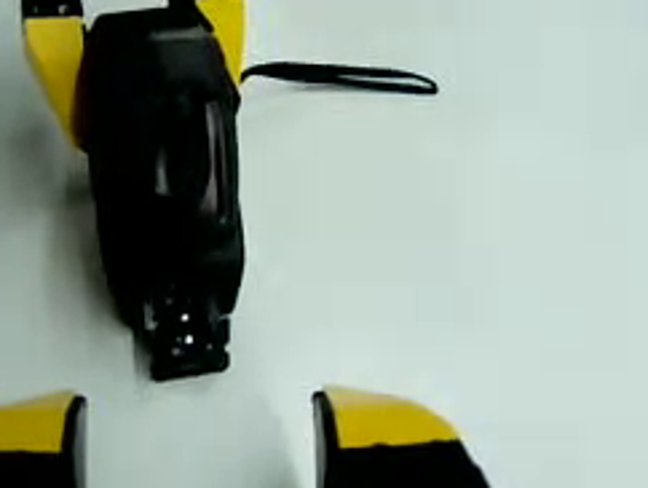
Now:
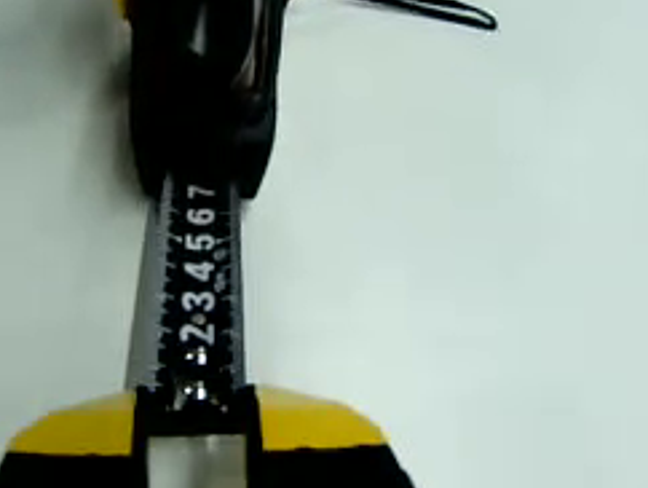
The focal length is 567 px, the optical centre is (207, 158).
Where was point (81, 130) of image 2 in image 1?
[46, 253]
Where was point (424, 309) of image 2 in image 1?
[420, 379]
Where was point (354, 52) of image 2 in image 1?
[306, 139]
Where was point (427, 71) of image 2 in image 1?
[375, 141]
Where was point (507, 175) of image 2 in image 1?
[472, 232]
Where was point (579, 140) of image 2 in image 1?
[533, 182]
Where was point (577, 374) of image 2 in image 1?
[576, 406]
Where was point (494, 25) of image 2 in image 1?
[434, 88]
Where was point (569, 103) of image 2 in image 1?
[516, 146]
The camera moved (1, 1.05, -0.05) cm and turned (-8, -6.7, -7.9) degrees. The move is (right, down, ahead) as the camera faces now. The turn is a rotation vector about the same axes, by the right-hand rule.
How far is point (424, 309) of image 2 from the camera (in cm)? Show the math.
Match in image 1: (420, 379)
Lens distortion: too large to triangulate
Depth by eye ≈ 15.4 cm
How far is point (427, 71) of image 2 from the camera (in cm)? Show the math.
Match in image 1: (375, 141)
Lens distortion: too large to triangulate
Depth by eye ≈ 24.6 cm
